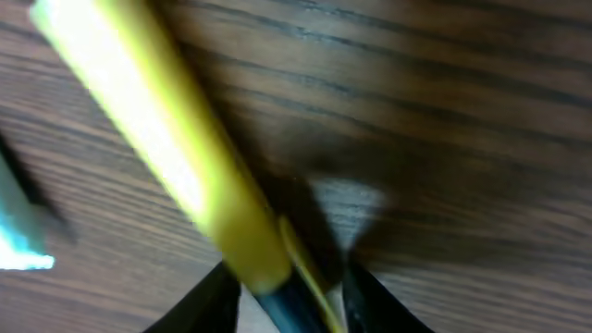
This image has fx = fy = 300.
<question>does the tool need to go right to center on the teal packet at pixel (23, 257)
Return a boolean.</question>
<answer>False</answer>
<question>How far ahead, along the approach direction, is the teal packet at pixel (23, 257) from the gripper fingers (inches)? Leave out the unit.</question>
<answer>0.7</answer>
